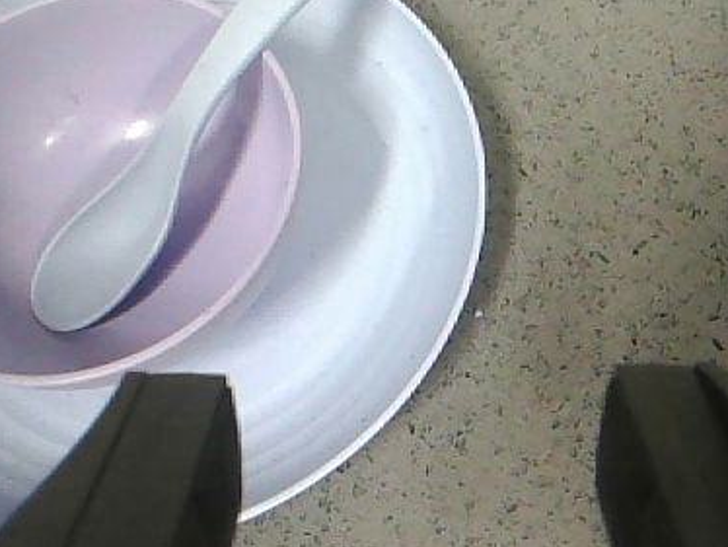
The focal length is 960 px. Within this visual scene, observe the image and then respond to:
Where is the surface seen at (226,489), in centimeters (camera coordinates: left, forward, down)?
(1.5, 11.0, 2.3)

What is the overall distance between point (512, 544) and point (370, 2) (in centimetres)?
19.5

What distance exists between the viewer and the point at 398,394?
290mm

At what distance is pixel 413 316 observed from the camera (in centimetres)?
31.3

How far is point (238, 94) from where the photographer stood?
328 mm

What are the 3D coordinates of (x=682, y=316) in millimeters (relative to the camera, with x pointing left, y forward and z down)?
(-106, 320, 14)

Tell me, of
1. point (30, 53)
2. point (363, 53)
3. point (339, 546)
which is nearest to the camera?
point (339, 546)

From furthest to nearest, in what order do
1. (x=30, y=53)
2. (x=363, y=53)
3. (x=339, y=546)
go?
(x=363, y=53), (x=30, y=53), (x=339, y=546)

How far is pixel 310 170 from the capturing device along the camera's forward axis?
0.35 m

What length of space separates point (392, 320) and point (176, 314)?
72 mm

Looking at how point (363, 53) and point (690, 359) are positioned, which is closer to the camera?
point (690, 359)

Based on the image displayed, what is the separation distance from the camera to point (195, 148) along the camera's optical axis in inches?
12.35

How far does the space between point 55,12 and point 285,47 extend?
0.277 feet

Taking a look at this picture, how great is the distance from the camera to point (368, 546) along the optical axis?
0.996ft

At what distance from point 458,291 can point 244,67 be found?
98mm

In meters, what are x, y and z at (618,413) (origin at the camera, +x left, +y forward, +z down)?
(-0.028, 0.107, 0.015)

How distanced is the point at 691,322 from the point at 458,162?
0.309 feet

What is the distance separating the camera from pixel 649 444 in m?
0.10

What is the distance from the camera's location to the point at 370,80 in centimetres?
35.6

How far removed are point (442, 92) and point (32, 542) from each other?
0.27 metres

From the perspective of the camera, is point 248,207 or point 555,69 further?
point 555,69

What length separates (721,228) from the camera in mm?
330

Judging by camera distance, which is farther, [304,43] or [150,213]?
[304,43]
